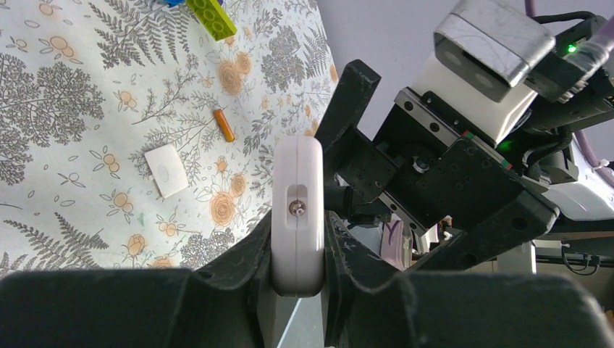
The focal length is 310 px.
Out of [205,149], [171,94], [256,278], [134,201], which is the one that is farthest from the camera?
[205,149]

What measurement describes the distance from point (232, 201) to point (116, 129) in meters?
0.165

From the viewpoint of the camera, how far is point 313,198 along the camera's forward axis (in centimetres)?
9.8

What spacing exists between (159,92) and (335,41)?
0.512 m

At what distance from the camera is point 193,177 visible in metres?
0.348

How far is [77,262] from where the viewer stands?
24.3 cm

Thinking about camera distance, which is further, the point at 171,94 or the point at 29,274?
the point at 171,94

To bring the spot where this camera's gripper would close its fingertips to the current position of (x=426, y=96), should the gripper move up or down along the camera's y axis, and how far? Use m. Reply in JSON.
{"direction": "up", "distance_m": 0.066}

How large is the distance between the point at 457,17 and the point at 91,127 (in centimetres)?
27.6

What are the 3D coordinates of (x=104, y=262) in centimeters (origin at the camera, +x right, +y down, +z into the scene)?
(-17.2, 7.1, 26.0)

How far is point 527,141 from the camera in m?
0.244

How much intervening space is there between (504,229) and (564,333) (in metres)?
0.146

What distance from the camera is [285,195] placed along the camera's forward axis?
98 mm

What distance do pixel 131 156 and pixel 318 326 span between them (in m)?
0.450

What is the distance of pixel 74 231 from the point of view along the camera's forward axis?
0.794ft

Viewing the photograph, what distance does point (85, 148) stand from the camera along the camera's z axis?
25.2cm

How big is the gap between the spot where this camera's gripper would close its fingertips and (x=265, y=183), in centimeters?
32.3

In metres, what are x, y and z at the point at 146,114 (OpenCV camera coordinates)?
(-0.158, -0.061, 0.302)

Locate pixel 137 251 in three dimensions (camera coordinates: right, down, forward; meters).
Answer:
(-0.158, 0.069, 0.285)

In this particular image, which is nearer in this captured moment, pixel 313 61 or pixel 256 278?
pixel 256 278

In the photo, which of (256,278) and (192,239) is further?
(192,239)

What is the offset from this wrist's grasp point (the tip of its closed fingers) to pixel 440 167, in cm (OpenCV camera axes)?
(8.0, -2.5, 3.3)

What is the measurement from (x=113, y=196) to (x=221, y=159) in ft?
0.456

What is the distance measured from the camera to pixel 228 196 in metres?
0.396

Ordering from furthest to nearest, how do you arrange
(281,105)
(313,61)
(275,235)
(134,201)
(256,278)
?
(313,61) > (281,105) > (134,201) > (275,235) > (256,278)

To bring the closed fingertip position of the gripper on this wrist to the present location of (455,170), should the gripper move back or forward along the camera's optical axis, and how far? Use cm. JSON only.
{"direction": "forward", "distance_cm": 2.7}

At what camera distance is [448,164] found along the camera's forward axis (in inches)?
7.02
